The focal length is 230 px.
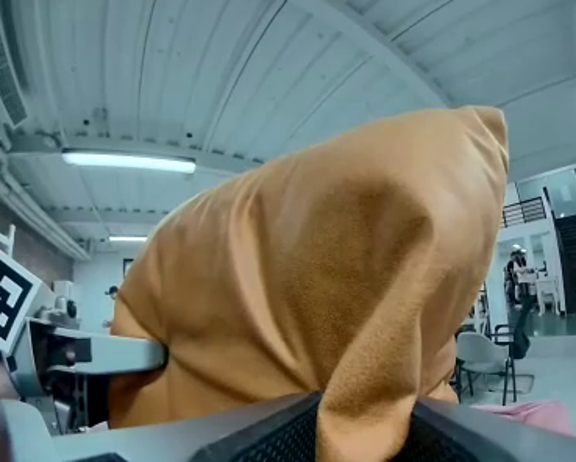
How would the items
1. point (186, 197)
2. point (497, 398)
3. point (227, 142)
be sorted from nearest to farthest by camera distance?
point (497, 398), point (227, 142), point (186, 197)

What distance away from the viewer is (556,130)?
1548 millimetres

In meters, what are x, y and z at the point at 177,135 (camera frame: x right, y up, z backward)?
(-1.110, 0.946, -2.336)

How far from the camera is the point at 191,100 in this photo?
6.414ft

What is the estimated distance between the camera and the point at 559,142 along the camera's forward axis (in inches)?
66.48

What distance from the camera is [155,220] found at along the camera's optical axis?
155.77 inches

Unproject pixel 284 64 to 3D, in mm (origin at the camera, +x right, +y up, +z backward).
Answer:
(-84, 1232, -1660)

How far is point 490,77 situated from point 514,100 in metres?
0.368

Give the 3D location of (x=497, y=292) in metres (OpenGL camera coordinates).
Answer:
(2.808, -0.764, -2.290)

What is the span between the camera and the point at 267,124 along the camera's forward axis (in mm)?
2272

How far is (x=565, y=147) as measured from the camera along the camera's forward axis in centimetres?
164.4

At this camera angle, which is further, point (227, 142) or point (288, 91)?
point (227, 142)

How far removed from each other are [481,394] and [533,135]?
3.055 metres

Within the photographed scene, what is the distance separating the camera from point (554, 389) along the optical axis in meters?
0.918

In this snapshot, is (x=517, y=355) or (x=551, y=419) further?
(x=517, y=355)

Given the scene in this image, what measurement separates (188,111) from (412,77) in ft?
6.007

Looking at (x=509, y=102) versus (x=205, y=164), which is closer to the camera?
(x=509, y=102)

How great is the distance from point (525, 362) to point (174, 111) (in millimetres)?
4681

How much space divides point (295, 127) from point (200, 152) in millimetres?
1026

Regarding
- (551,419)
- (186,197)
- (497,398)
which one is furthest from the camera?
(186,197)

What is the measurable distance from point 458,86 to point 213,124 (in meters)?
2.185

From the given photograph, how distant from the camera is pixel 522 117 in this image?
1625 millimetres

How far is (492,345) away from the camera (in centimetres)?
117.4
